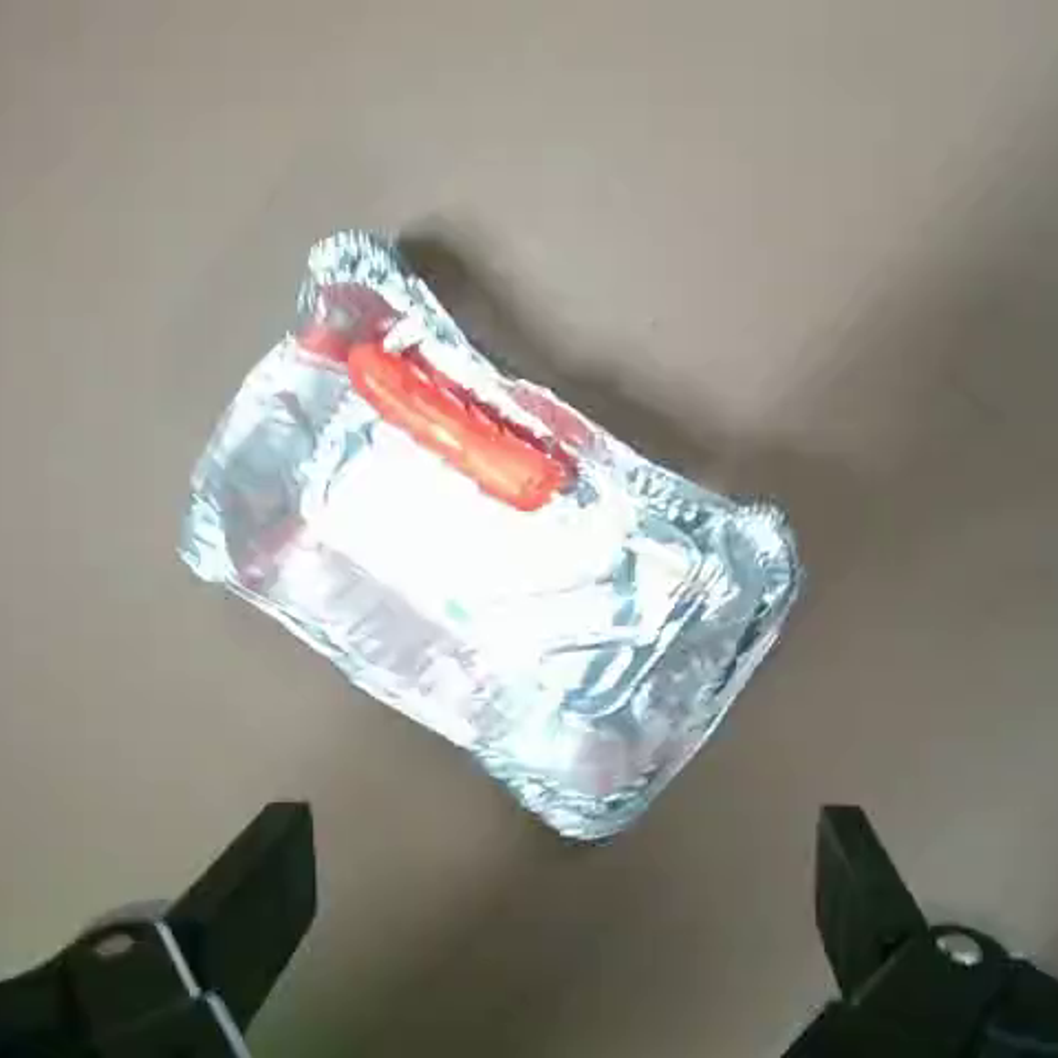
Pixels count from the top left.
Q: From the image, estimate how long the foil pan really is. Measure in cm. Leave out the unit.
A: 23.4
Q: What's the camera depth reading for the sausage, in cm? Leave out the unit.
A: 33.7
Q: distance camera the foil pan
Measure in cm. Leave out the unit.
A: 35.0
